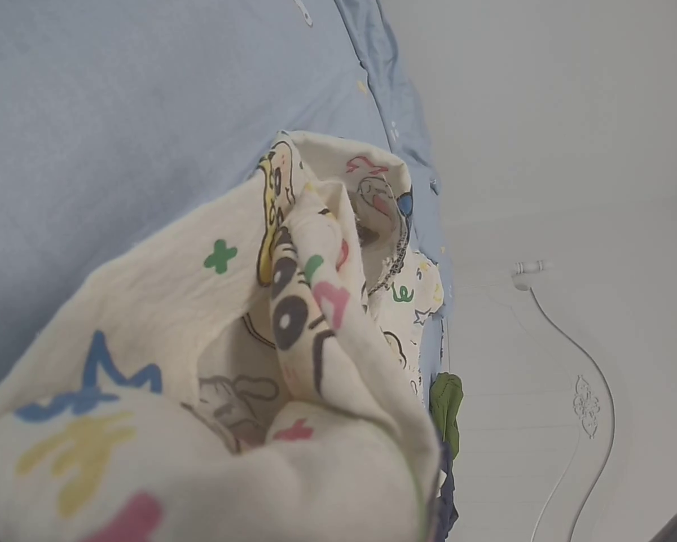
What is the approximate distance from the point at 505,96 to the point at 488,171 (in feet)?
1.422

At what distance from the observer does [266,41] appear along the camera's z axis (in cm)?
12.8

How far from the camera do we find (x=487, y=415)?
3.098 feet

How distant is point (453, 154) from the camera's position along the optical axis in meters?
1.591

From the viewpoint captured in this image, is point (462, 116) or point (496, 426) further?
point (462, 116)

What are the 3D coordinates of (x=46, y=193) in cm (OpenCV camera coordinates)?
(-5.0, -1.5, 3.5)

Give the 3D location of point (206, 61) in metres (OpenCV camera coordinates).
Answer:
(-0.041, -0.072, 0.081)

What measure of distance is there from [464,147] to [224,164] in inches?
69.64

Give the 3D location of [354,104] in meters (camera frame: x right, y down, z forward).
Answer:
(0.023, -0.185, 0.309)

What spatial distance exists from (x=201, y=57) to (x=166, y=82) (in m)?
0.025

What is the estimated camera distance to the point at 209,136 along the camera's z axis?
0.256 feet

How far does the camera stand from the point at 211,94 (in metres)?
0.081

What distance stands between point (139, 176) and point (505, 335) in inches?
53.36

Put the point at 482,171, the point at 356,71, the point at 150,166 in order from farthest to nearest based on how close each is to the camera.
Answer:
the point at 482,171, the point at 356,71, the point at 150,166

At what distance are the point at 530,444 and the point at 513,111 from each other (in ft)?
4.914

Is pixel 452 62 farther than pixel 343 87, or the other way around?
pixel 452 62

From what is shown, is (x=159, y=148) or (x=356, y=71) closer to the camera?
(x=159, y=148)

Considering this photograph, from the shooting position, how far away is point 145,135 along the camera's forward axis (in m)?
0.057

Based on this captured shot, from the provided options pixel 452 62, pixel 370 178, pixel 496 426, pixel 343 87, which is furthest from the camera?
pixel 452 62

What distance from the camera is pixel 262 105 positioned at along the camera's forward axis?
112 mm

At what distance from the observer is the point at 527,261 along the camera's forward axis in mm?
1414

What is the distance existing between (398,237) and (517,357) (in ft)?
3.822

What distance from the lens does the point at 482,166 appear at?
160.3cm
